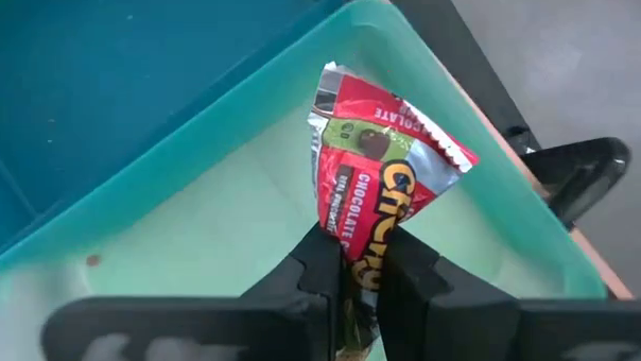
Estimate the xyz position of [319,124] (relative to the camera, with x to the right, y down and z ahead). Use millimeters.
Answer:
(0, -14, 88)

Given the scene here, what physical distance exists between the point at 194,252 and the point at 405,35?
181 millimetres

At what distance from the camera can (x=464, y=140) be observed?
0.579 feet

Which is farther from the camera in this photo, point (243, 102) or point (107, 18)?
point (107, 18)

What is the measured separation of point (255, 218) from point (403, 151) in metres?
0.158

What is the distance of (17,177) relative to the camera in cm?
23.0

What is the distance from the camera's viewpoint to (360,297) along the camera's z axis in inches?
3.45

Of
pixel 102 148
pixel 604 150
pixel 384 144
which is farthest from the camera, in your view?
pixel 102 148

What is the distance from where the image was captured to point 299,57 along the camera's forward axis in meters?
0.178

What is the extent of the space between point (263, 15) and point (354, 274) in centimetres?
21.0

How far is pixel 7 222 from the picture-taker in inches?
8.14

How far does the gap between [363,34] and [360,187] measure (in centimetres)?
12.3

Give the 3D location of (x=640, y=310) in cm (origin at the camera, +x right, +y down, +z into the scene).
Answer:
(3.2, 1.3, 3.4)

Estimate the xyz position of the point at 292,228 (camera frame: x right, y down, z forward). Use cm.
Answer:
(-1.8, 3.2, 22.4)

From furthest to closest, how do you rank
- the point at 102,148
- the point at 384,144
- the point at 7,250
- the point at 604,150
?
the point at 102,148 → the point at 604,150 → the point at 7,250 → the point at 384,144

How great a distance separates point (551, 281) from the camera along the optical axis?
0.177 metres

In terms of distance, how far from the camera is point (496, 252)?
0.211m

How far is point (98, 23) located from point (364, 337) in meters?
0.267

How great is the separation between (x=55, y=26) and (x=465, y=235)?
1.023ft

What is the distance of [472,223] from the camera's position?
0.215 m

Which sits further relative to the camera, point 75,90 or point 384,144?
point 75,90

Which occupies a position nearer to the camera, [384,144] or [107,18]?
[384,144]

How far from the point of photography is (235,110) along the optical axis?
183 mm
